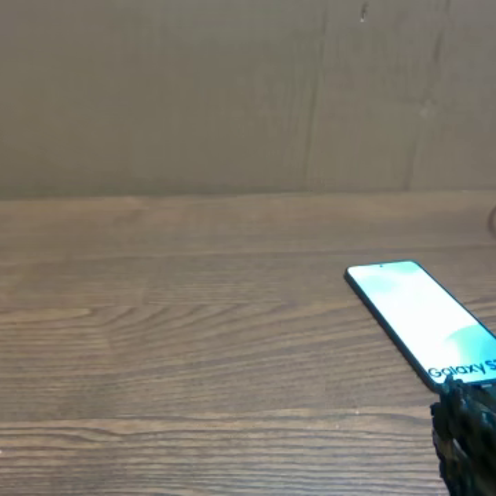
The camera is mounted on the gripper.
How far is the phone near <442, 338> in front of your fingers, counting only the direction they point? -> That'd be 211mm.
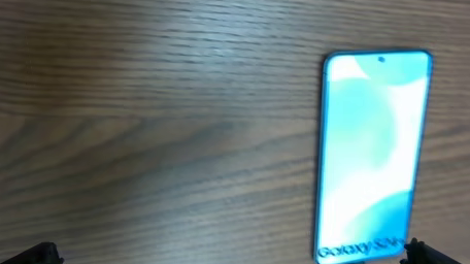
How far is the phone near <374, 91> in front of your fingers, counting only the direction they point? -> That'd be 139mm.
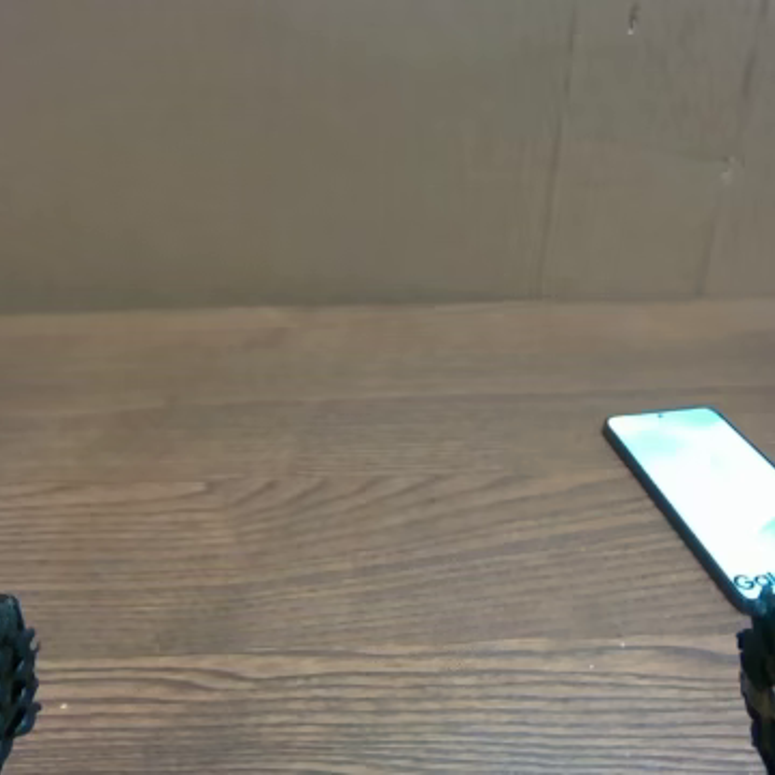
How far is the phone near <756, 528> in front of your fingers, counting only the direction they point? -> That'd be 211mm.
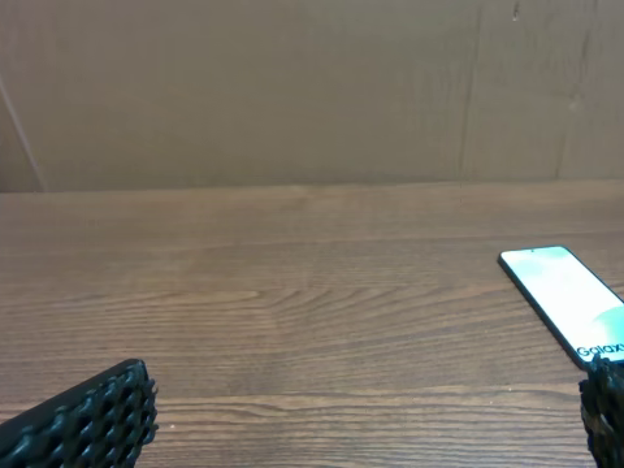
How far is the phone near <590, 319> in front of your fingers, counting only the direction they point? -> That'd be 211mm.
